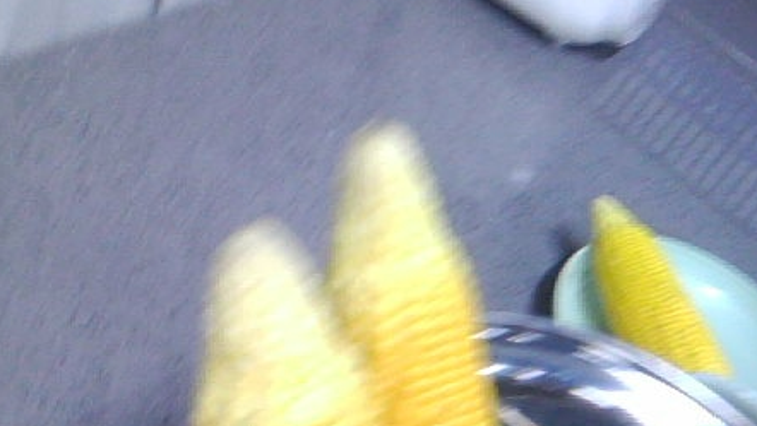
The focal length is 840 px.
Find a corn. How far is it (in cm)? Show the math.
Pixel: (649, 312)
Edge pixels: (607, 319), (676, 278)
Size in the image = √((676 - 607)² + (319 - 278)²) = 80 px
True size ≈ 4.6 cm
Distance = focal length · true size / size in the image = 840 · 4.6 / 80 = 48.3 cm
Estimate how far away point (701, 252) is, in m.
0.57
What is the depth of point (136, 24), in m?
0.54
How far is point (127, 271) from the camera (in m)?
0.42
